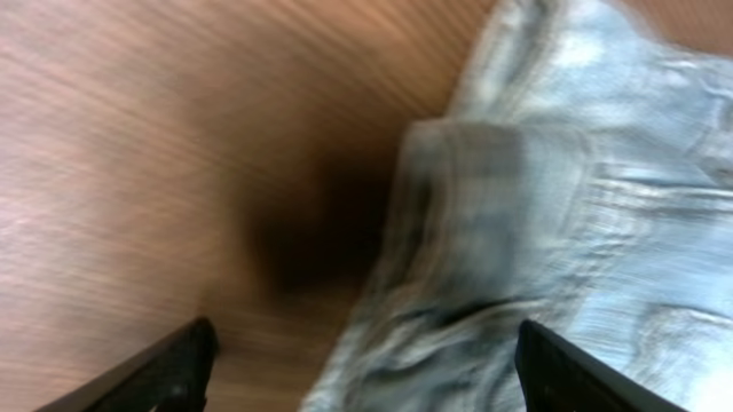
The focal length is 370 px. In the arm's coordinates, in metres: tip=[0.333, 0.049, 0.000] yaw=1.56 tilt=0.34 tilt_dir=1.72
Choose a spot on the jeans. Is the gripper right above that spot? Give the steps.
Jeans: at (561, 222)
Going straight down, the gripper lands at: (346, 302)
Error right in the picture ≈ 0.072 m
Error up in the picture ≈ 0.017 m
Picture right, in the arm's axes = (cos(yaw), sin(yaw)) = (cos(1.56), sin(1.56)) = (0.011, 1.000)
Picture up, in the arm's axes = (-sin(yaw), cos(yaw)) = (-1.000, 0.011)
Move = error right × picture right + error up × picture up = 0.072 × (0.011, 1.000) + 0.017 × (-1.000, 0.011) = (-0.016, 0.072) m
Goal = tip + move = (0.333, 0.049) + (-0.016, 0.072) = (0.317, 0.121) m
Distance to move = √((-0.016)² + 0.072²) = 0.074 m
Lined up (within 0.02 m)? 0.074 ≥ 0.02, so no
